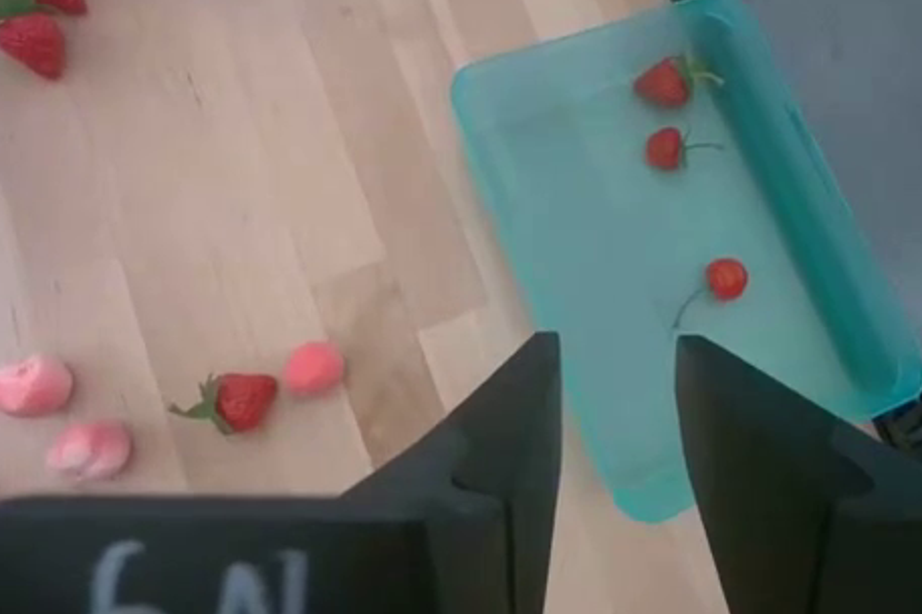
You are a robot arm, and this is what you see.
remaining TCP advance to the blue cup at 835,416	not in this picture
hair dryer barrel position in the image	not in the image
